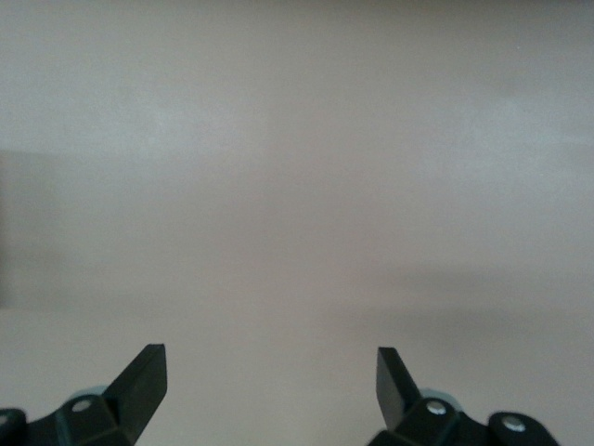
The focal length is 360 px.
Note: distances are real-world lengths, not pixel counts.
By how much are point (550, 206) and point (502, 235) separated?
86mm

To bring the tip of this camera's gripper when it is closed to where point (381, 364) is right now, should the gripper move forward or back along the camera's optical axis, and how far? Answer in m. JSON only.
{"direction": "back", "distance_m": 0.024}

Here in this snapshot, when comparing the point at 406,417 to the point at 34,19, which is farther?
the point at 34,19

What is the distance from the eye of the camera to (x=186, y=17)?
53.0 centimetres

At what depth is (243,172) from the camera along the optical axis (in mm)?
558

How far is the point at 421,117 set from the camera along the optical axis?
21.46 inches

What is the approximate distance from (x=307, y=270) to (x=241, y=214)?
0.452 ft

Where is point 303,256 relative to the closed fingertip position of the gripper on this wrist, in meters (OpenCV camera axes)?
(0.018, -0.008, 0.409)

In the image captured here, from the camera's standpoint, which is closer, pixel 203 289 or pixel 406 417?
pixel 406 417

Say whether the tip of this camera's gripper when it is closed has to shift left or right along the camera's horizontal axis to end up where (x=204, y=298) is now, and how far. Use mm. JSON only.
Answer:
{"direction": "left", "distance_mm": 143}

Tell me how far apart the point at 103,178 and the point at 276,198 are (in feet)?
0.896

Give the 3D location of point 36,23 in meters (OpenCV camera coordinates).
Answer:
(-0.393, -0.300, 0.533)

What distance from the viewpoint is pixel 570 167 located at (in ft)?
1.810

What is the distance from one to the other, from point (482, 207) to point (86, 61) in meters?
0.648

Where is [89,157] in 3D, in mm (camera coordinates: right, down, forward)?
(-328, -105, 557)

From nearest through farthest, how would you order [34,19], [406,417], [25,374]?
[406,417] → [34,19] → [25,374]

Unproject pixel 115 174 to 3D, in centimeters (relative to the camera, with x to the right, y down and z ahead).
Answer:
(-28.8, -7.9, 55.9)

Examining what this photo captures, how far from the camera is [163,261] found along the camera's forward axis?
57.6 cm

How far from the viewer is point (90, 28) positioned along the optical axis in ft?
1.749

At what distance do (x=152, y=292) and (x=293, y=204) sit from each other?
27.0 cm

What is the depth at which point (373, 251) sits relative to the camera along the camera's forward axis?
57.1 centimetres

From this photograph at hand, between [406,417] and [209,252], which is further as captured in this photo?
[209,252]

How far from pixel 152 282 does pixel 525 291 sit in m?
0.604

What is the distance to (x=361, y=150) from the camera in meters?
0.552

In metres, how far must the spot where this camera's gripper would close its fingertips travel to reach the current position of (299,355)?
0.457

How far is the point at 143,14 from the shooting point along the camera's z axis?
530mm

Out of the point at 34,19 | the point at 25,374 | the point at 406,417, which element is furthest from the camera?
the point at 25,374
